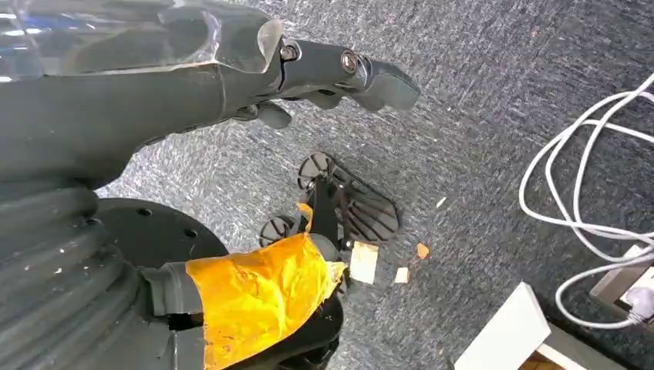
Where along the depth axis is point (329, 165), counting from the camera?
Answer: 75.1 centimetres
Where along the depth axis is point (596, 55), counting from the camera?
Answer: 56.1 centimetres
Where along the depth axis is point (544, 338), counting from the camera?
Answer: 49.8 centimetres
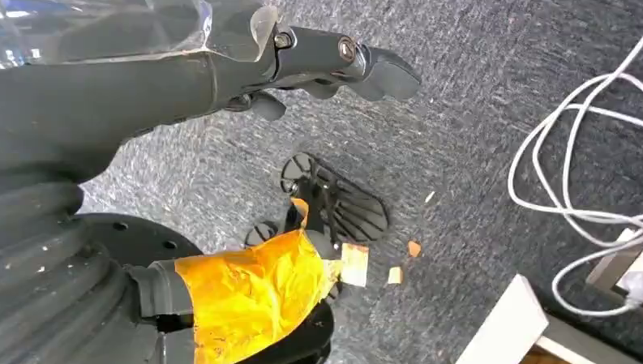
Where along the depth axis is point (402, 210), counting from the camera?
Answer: 71.5 centimetres
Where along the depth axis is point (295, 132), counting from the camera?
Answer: 77.9 centimetres
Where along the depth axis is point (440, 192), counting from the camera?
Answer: 68.3 centimetres
